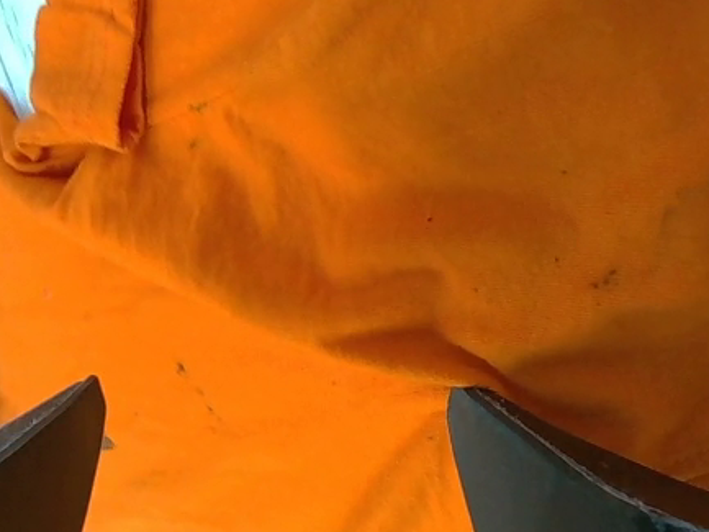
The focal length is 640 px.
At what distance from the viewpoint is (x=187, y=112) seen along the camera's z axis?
0.568ft

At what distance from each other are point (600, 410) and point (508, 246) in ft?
0.119

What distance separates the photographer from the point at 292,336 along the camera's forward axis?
6.45 inches

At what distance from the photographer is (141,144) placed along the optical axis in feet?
0.616

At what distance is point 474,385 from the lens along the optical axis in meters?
0.142

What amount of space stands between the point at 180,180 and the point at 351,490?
0.104m

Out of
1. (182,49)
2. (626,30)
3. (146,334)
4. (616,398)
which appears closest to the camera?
(626,30)

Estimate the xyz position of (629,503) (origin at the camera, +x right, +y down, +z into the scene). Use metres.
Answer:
(0.034, 0.029, 0.080)

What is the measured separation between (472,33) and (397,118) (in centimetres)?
2.2

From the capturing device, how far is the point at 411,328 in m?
0.147

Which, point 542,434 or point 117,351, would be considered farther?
point 117,351

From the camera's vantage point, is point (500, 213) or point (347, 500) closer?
point (500, 213)

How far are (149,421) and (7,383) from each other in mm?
154

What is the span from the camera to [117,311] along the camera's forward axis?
0.240 meters

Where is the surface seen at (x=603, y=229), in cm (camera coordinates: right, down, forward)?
(4.3, -0.6, 11.7)

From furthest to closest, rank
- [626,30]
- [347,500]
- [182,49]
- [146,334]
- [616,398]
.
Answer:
[146,334] → [347,500] → [182,49] → [616,398] → [626,30]

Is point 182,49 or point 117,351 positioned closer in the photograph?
point 182,49

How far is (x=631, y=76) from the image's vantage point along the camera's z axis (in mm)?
107

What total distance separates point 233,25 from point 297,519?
0.154 metres

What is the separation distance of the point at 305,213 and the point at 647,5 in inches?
3.24

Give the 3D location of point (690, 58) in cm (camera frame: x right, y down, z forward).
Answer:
(4.9, -3.1, 10.2)

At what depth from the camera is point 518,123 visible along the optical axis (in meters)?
0.121

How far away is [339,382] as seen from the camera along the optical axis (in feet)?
0.577
